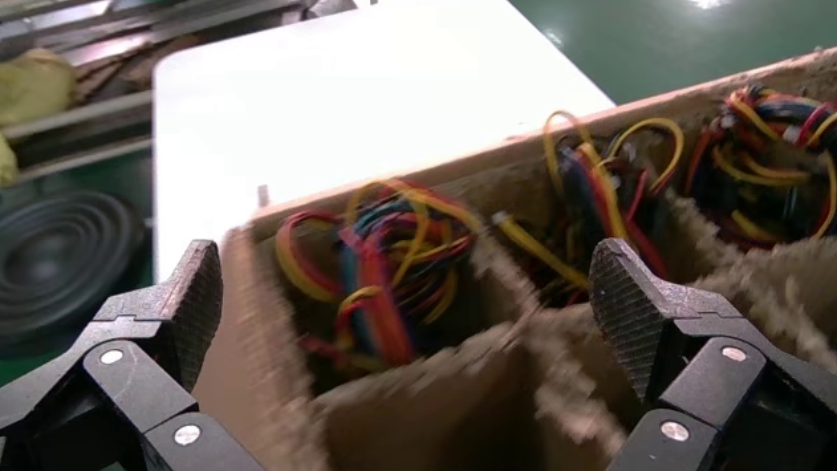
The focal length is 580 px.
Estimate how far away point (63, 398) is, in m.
0.094
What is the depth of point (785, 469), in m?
0.093
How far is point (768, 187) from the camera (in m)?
0.286
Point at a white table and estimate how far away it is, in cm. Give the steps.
Pixel: (332, 88)
Edges: (152, 172), (535, 26)
Span in the image = √((535 - 152)² + (172 - 26)²) = 410 px
True span ≈ 58.1 cm
Depth = focal length × true span / span in the image = 580 × 58.1 / 410 = 82.2 cm
